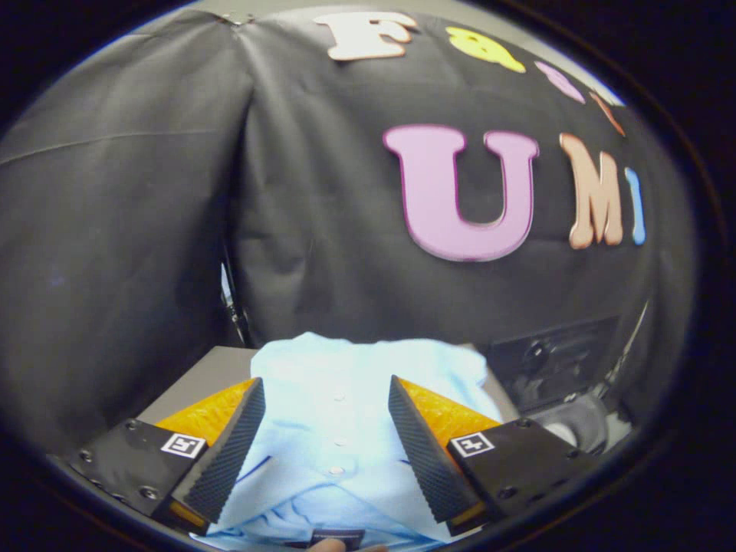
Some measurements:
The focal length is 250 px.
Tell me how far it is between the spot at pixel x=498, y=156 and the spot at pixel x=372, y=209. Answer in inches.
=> Straight line: 11.6 inches.
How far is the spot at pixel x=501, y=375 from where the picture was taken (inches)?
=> Looks like 13.0 inches.
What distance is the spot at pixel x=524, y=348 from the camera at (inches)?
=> The depth is 12.5 inches.
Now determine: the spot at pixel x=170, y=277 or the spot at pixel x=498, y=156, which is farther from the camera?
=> The spot at pixel x=498, y=156 is deeper.
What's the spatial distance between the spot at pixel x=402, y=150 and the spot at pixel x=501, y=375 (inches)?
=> I get 18.9 inches.
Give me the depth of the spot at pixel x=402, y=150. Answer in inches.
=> That's 16.6 inches.
